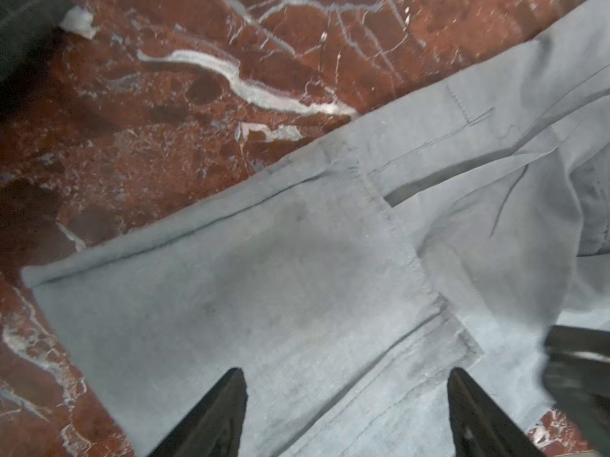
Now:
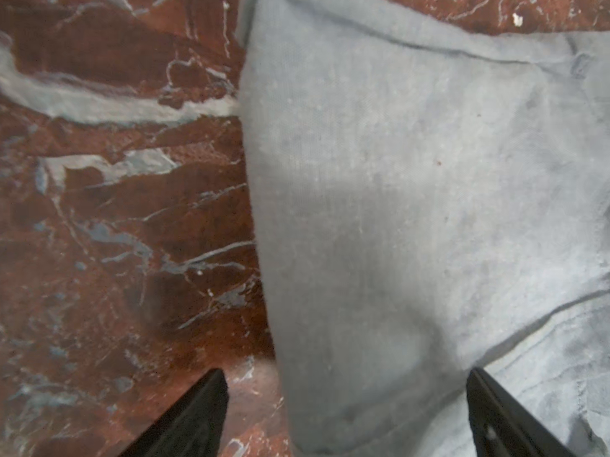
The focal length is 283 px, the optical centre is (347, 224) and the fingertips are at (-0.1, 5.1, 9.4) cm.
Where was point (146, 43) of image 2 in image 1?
[298, 71]
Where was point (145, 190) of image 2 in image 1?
[284, 148]
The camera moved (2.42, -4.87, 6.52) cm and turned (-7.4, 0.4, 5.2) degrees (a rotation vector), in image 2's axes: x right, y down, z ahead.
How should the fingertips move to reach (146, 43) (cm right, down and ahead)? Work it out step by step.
Match in image 1: (298, 71)
Lens distortion: small
Corrected for the turn = (298, 71) rotated by (7.4, -0.4, -5.2) degrees = (275, 26)
Parallax in x = 275 − 146 = 129 px
Pixels from centre = 275 − 347 = -72 px
Depth = (focal length × move right − pixels from centre × move ahead) ÷ parallax = (283 × 2.42 − (-72) × 6.52) ÷ 129 = (684.86 − (-469.44)) ÷ 129 = 1154.3 ÷ 129 = 8.9 cm
Right of the camera ≈ -6.4 cm
Down from the camera ≈ -5.3 cm
Offset = (right, down, depth) − fingertips = (-6.4, -5.3, 8.9) − (-0.1, 5.1, 9.4) = (-6.3, -10.4, -0.5) cm
Between the fingers? no
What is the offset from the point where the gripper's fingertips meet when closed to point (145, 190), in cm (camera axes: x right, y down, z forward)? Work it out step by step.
Match in image 1: (284, 148)
Lens distortion: small
Corrected for the turn = (284, 148) rotated by (7.4, -0.4, -5.2) degrees = (270, 114)
Parallax in x = 270 − 145 = 125 px
Pixels from centre = 270 − 347 = -77 px
Depth = (focal length × move right − pixels from centre × move ahead) ÷ parallax = (283 × 2.42 − (-77) × 6.52) ÷ 125 = (684.86 − (-502.04)) ÷ 125 = 1186.9 ÷ 125 = 9.5 cm
Right of the camera = (x − centre x) × depth ÷ focal length = (145 − 347) × 9.5 ÷ 283 = -6.8 cm
Down from the camera = (y − centre y) × depth ÷ focal length = (190 − 224) × 9.5 ÷ 283 = -1.1 cm
Offset = (right, down, depth) − fingertips = (-6.8, -1.1, 9.5) − (-0.1, 5.1, 9.4) = (-6.7, -6.2, 0.1) cm
Between the fingers? no
